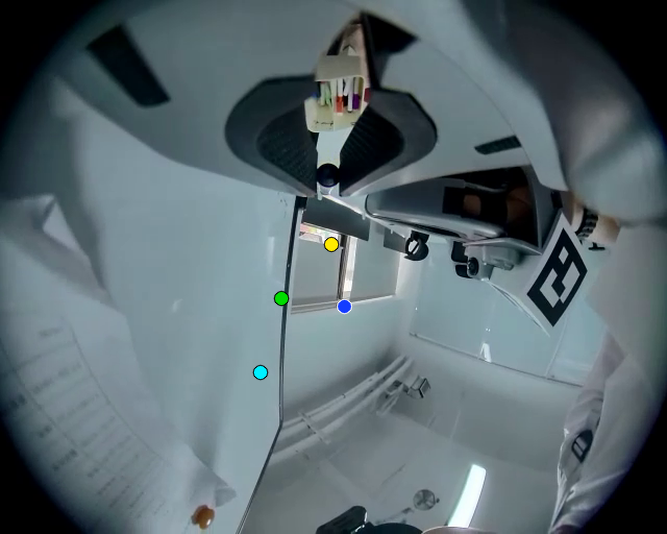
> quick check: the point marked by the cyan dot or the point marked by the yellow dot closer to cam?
the point marked by the cyan dot
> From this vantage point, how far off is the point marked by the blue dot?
1.74 metres
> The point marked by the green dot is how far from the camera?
0.28 metres
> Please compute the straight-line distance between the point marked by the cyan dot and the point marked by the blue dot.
1.57 metres
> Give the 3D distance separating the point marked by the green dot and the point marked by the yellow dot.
1.40 metres
